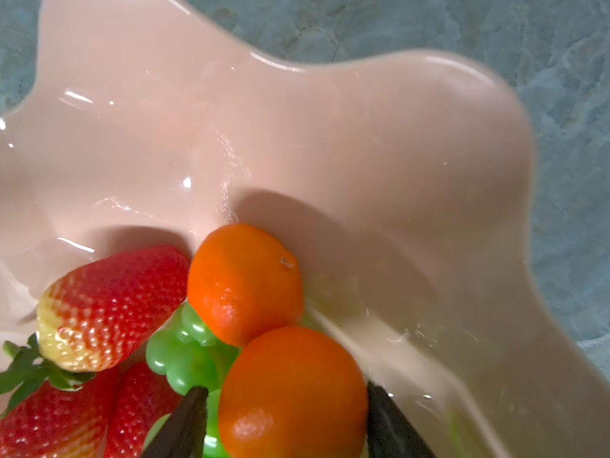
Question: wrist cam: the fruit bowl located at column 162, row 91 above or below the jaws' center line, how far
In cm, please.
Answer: up by 7.9

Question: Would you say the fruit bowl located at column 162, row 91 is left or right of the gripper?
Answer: left

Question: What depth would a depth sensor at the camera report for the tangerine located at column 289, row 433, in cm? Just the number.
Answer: 7.8

